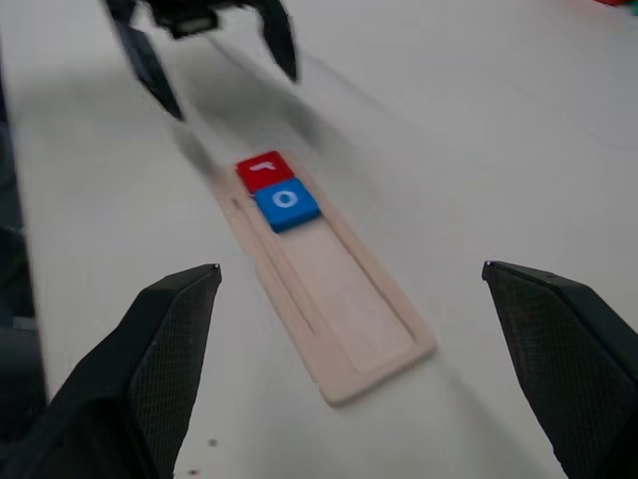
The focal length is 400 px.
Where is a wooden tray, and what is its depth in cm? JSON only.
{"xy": [355, 328], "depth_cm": 20.8}
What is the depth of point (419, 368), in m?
0.196
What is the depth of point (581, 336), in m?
0.067
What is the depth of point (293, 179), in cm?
26.1
